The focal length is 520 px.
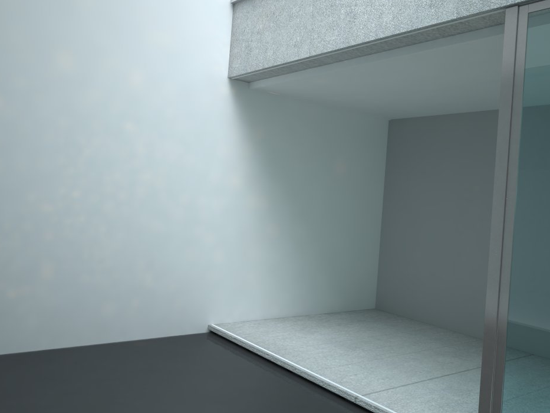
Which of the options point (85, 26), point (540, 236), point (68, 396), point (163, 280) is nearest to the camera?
point (540, 236)

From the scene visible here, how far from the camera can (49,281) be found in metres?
3.59

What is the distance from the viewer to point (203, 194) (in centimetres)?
424

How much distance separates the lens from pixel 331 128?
5024 mm

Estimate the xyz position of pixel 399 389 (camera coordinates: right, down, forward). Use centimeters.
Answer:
(75, 109, 316)

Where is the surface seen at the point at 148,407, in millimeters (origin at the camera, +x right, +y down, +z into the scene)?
(-660, 1052, 2783)

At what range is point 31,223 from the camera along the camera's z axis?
349 centimetres

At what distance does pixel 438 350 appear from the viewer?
4.10 metres

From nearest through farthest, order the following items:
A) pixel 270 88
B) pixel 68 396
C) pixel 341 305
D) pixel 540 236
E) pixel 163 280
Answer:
pixel 540 236 < pixel 68 396 < pixel 163 280 < pixel 270 88 < pixel 341 305

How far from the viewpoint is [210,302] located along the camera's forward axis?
4.35 m

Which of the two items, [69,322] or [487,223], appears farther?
[487,223]

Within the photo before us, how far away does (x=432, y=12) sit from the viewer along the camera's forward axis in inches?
105

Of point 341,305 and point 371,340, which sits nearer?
point 371,340

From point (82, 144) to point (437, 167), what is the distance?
320 cm

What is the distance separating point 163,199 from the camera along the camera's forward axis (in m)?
4.04

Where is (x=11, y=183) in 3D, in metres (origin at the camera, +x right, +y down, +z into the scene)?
(-1.71, -0.15, 3.40)

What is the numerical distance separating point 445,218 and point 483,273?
0.62 m

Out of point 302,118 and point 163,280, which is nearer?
point 163,280

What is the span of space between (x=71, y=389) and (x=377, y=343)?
7.51 ft

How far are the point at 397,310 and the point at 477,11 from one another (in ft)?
11.4

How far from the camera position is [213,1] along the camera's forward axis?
419 cm

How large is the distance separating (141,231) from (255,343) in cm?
119

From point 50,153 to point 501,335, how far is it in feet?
9.65
